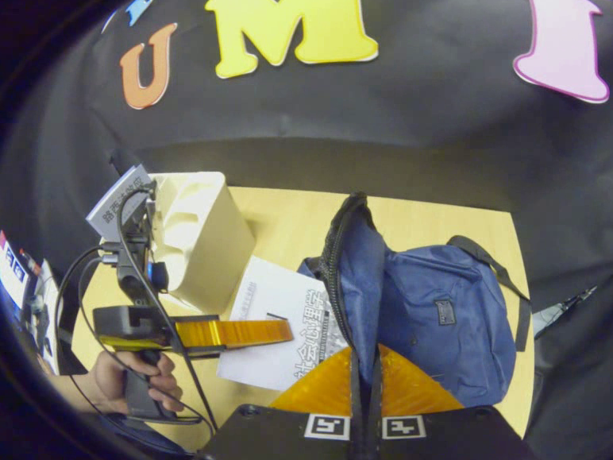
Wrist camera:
Behind the schoolbag located at (440, 311), at a greater camera distance, sits the cream bookshelf located at (202, 239), by 0.06 m.
Of point (234, 264) and point (297, 299), the one with the larger depth is point (234, 264).
Point (370, 336) sits 0.12 m from the camera.
The depth at point (484, 150) is 0.37 m.
Relative to the camera, point (187, 218) sits at a depth of 0.44 m.
For the book located at (267, 290) versus point (515, 322), the deeper object is point (515, 322).
From where the picture was taken, point (557, 185) is about 0.34 m away.
